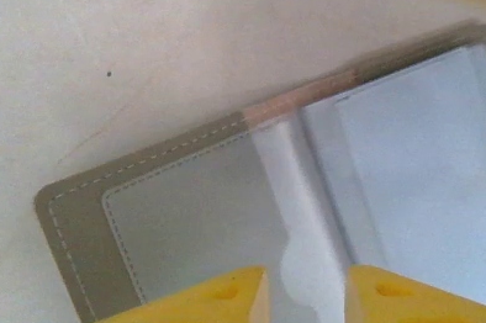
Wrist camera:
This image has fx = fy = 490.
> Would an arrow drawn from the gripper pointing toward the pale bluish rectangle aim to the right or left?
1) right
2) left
1
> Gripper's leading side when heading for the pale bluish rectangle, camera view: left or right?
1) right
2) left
1
